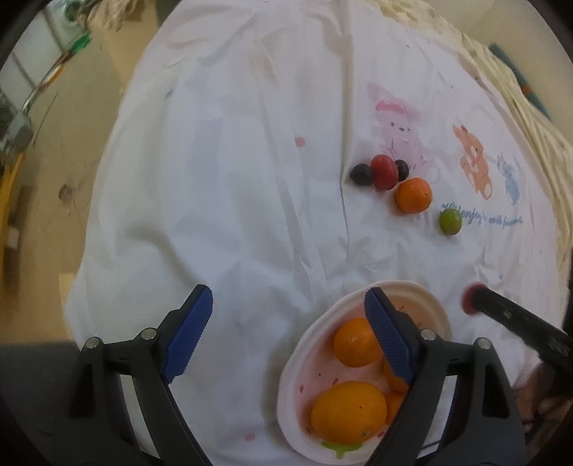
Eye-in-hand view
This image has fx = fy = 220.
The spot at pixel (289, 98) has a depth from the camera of 21 cm.
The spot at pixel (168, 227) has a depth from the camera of 13 cm.
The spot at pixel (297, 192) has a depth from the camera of 19 cm.
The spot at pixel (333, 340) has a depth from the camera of 16 cm.
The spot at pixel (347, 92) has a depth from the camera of 23 cm.
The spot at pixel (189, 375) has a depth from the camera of 12 cm.
